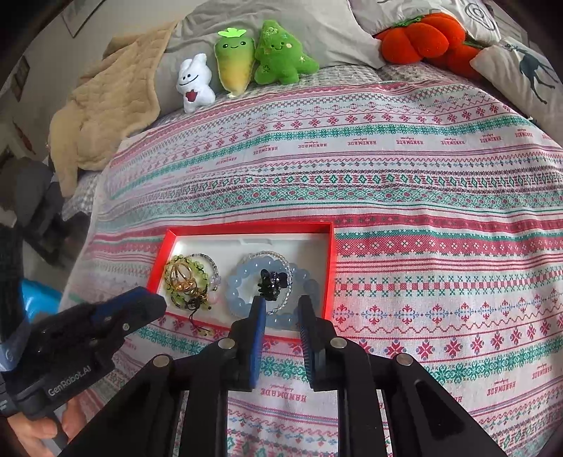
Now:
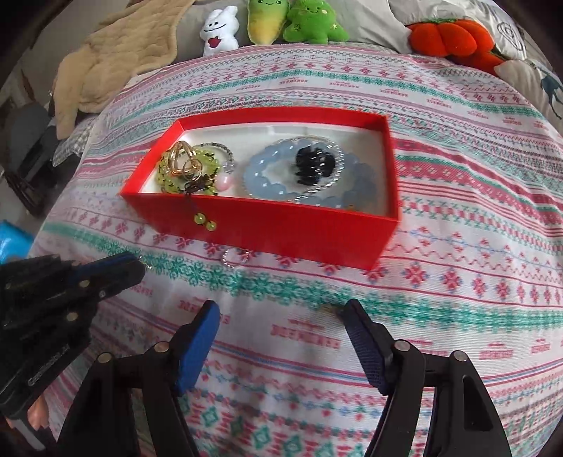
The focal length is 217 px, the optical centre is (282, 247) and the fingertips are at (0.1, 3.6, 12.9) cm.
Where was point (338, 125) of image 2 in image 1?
[294, 233]
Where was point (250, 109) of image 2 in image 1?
[224, 225]
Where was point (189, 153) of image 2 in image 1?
[185, 270]
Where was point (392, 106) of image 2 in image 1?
[359, 162]
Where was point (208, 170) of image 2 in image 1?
[201, 284]
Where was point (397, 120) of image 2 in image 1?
[363, 182]
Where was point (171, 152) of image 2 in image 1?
[171, 264]
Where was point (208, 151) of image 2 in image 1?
[198, 264]
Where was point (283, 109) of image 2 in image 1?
[249, 223]
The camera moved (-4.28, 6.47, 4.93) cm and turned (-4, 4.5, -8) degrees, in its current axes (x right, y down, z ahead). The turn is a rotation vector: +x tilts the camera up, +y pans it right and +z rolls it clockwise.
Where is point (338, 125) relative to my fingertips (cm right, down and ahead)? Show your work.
Match in image 1: (294, 233)
Lens distortion: too large to triangulate
Depth by eye ≈ 13.6 cm
Right of the camera ≈ 4.1 cm
Down from the camera ≈ -8.8 cm
From the fingertips = (right, down, depth) − fingertips = (4.1, -8.8, 13.6) − (0.1, 3.6, 12.9) = (4.0, -12.4, 0.7) cm
Between the fingers? no
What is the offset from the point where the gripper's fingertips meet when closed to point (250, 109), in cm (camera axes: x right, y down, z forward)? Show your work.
Match in image 1: (224, 225)
Lens distortion: too large to triangulate
Depth by eye ≈ 14.4 cm
Right of the camera ≈ -2.5 cm
Down from the camera ≈ -10.8 cm
From the fingertips = (right, down, depth) − fingertips = (-2.5, -10.8, 14.4) − (0.1, 3.6, 12.9) = (-2.6, -14.4, 1.5) cm
Between the fingers? no
